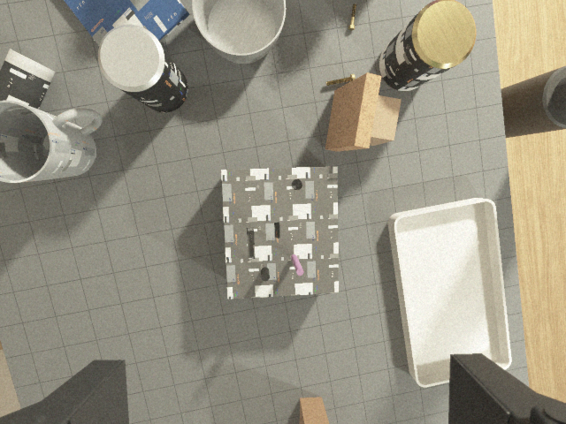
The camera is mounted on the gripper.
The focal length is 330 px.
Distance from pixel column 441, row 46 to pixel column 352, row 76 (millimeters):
123
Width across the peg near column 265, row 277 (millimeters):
10
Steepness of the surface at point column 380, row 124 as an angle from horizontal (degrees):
0
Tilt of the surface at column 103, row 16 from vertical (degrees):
76
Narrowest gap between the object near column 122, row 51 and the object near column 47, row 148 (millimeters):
45
